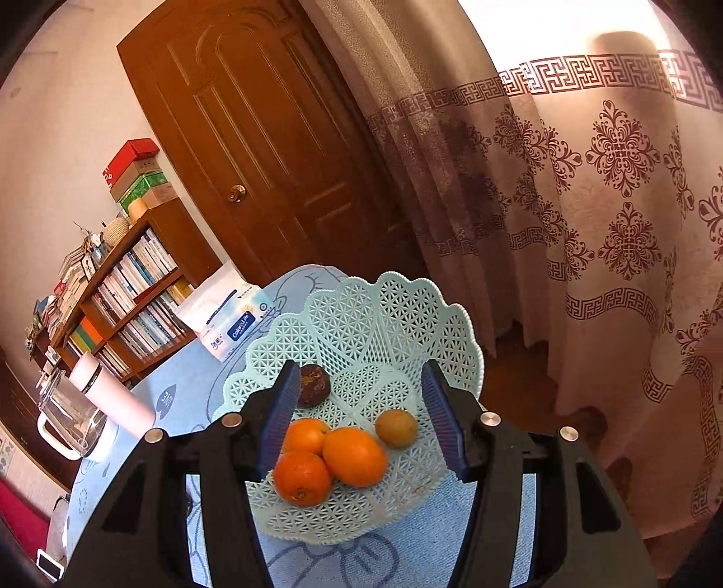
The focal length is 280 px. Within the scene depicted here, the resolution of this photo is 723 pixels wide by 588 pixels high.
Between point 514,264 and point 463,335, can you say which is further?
point 514,264

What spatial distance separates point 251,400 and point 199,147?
3.957 ft

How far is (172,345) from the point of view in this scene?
3.692ft

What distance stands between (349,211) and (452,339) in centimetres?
99.9

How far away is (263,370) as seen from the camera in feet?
0.837

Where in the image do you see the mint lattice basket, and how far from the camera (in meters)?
[406,312], 0.226 meters

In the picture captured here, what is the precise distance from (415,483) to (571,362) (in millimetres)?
560

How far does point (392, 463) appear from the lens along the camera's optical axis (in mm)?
164

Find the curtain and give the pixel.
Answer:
[610, 203]

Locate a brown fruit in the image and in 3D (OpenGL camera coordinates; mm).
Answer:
(396, 427), at (25, -84, -163)

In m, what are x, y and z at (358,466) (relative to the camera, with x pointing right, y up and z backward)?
(0.000, -0.102, -0.144)

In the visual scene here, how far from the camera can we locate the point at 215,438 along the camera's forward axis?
0.066 m

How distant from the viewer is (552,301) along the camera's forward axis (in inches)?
21.81

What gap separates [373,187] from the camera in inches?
41.70

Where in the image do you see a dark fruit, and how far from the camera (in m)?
(313, 384), 0.227 m

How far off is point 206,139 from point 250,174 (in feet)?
0.847

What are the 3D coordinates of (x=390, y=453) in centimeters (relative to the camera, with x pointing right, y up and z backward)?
(2.2, -10.9, -17.0)

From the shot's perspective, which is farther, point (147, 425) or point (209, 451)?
point (147, 425)

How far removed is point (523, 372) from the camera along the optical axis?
31.06 inches

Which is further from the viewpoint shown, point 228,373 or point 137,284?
point 137,284

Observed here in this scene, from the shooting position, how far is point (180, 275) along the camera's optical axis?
94.3 centimetres
